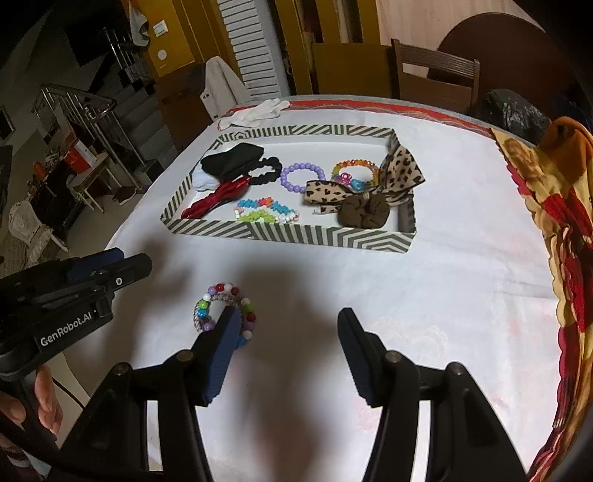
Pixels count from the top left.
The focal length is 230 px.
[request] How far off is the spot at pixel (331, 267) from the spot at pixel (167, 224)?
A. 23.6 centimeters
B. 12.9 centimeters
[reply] A
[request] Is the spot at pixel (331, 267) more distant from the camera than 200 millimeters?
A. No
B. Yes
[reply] B
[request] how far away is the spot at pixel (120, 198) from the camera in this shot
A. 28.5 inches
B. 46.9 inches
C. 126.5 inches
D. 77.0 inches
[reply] D
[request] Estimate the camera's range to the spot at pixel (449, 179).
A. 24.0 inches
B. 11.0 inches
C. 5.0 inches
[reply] B
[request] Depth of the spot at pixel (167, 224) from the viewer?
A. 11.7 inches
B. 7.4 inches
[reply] A
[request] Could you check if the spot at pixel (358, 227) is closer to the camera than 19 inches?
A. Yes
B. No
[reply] A
